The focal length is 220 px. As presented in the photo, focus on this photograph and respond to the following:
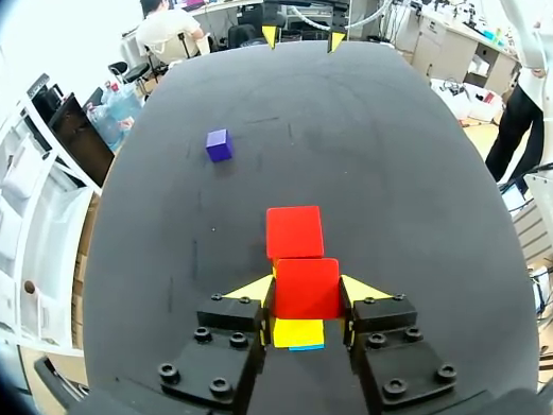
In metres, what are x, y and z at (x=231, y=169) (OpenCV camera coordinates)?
(-0.063, -0.052, 0.305)

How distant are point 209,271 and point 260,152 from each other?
6.94 inches

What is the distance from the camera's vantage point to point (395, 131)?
310 mm

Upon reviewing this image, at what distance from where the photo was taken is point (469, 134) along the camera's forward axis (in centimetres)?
125.9

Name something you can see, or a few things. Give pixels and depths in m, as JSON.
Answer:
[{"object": "red cube", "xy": [307, 289], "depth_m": 0.099}]

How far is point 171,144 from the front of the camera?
349 millimetres

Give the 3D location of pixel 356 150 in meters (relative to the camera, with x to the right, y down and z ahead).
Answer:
(0.113, -0.082, 0.298)

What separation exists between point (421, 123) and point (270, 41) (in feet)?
0.962

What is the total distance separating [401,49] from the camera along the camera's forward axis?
5.417 feet

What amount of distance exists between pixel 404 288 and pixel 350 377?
0.370 ft

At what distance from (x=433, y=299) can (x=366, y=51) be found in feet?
1.977

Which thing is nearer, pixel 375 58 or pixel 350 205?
pixel 350 205

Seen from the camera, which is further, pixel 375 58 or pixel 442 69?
pixel 442 69

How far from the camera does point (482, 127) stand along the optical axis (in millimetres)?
1285

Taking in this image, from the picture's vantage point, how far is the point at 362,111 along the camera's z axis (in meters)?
0.337

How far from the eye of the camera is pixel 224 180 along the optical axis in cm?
29.7

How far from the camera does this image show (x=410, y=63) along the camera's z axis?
1512 mm

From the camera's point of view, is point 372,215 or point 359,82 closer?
point 372,215
